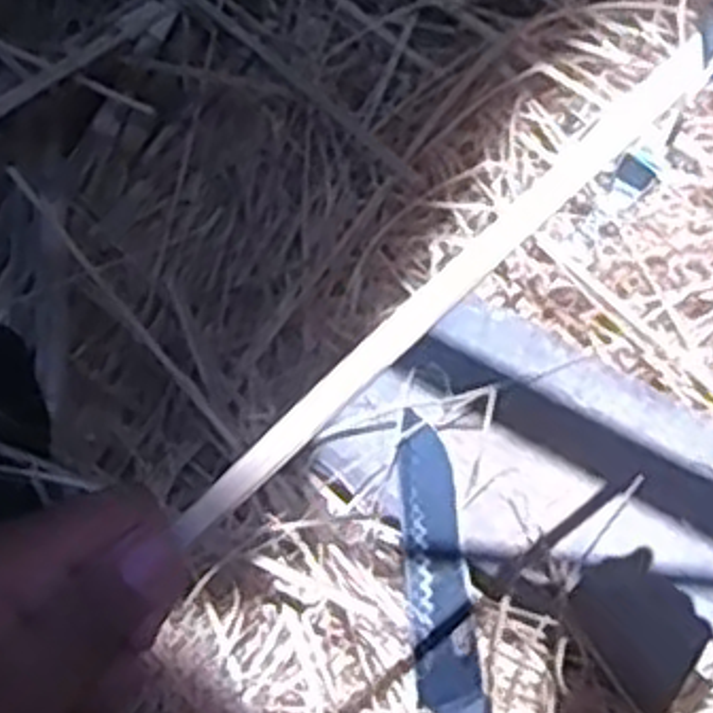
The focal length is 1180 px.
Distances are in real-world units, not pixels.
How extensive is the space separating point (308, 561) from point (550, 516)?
16.4 cm

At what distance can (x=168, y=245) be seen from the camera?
0.969 m

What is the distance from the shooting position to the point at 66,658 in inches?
12.57

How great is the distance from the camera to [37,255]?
93.8cm

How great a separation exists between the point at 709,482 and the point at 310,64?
0.495m

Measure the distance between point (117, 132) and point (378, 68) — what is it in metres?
0.230

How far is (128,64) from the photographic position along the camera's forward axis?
1.031 m

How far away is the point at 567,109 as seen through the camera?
1021 millimetres

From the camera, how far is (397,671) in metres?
0.786

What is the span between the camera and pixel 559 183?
0.333 m

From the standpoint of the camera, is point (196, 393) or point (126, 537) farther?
point (196, 393)

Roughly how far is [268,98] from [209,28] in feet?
0.321

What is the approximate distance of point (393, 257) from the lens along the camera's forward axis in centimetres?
96.2

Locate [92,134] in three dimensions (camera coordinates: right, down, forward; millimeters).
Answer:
(-227, -190, 1000)

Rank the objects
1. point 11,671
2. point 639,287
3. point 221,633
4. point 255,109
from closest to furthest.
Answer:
1. point 11,671
2. point 221,633
3. point 639,287
4. point 255,109

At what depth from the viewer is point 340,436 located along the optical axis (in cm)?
82.2

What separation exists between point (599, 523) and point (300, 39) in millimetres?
521

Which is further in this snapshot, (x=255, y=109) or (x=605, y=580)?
(x=255, y=109)

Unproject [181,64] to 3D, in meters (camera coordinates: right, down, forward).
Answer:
(-0.157, -0.261, 1.051)

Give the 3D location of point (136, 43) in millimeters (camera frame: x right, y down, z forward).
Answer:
(-196, -279, 1045)

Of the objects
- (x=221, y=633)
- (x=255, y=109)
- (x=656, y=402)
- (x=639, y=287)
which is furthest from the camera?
(x=255, y=109)

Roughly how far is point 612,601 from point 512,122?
40.4cm

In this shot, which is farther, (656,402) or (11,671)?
(656,402)
